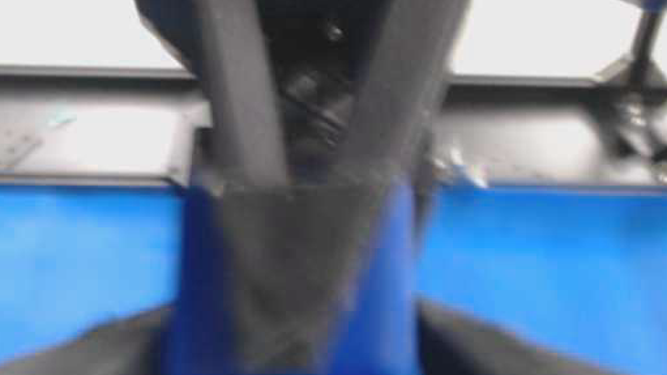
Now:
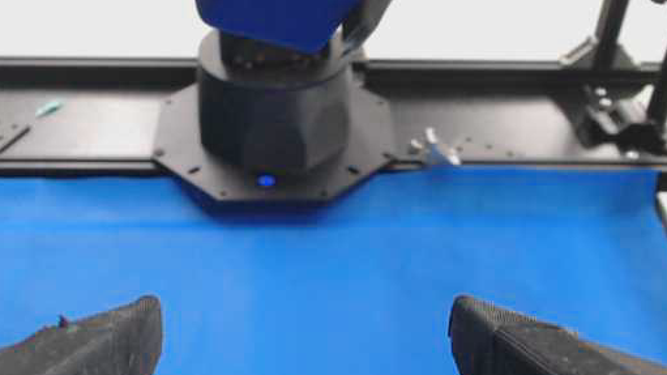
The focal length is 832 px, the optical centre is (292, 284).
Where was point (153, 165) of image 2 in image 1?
[167, 182]
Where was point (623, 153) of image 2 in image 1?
[655, 176]
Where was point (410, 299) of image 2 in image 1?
hidden
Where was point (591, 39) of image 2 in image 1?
[626, 57]
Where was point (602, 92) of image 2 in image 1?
[634, 111]
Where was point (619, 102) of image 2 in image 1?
[653, 123]
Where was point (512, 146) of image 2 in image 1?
[541, 168]
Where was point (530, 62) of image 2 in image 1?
[559, 78]
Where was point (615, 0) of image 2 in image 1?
[650, 21]
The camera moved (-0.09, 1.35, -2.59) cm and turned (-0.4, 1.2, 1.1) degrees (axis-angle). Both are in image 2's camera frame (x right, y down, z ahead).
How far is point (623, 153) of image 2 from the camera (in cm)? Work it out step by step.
In image 1: (655, 176)
Lens distortion: small
Without the rotation = (655, 176) rotated by (0.4, -1.2, -1.1) degrees = (633, 164)
Parallax in y = 164 - 153 = 11 px
Pixels from centre = 164 - 284 = -120 px
Depth = (focal length · move down - pixels from centre · move ahead) / parallax = (832 · 1.35 - (-120) · (-2.59)) / 11 = (1123.2 - 310.8) / 11 = 812.4 / 11 = 73.9 cm
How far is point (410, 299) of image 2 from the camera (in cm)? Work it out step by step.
In image 1: hidden, so can't triangulate
Depth by eye ≈ 60.2 cm
